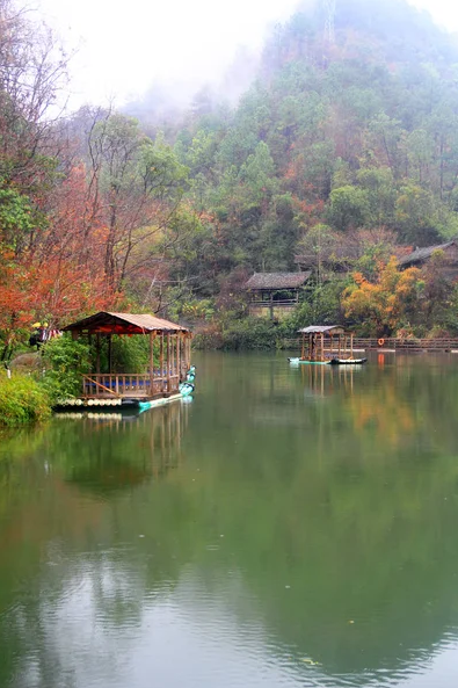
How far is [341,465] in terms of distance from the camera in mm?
11945

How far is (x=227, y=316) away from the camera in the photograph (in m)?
56.2

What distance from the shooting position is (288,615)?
6.04 meters

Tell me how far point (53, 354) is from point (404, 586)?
1247 centimetres

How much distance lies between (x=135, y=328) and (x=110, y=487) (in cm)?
785

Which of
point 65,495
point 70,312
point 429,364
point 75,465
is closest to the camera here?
point 65,495

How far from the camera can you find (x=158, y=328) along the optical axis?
1827cm

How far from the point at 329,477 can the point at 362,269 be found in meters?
43.2

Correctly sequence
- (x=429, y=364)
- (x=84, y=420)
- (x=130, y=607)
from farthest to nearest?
(x=429, y=364) > (x=84, y=420) > (x=130, y=607)

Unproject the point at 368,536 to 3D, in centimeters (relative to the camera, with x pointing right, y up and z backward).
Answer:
(160, -221, -817)

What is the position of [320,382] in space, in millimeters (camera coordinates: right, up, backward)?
(3423, -1430, -26623)

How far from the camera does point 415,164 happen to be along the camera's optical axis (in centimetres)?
6960

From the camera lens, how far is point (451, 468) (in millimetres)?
11725

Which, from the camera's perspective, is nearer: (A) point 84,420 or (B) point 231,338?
(A) point 84,420

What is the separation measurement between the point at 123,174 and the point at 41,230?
545 inches

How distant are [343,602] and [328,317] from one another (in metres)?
47.2

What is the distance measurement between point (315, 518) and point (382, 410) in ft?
32.9

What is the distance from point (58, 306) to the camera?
1996cm

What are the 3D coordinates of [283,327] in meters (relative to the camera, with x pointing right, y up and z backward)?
(4.12, 1.23, -53.87)

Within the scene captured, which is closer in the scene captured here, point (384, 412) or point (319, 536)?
point (319, 536)

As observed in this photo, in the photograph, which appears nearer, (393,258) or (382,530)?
(382,530)

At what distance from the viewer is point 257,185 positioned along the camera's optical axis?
68235 millimetres

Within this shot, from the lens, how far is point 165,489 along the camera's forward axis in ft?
33.9
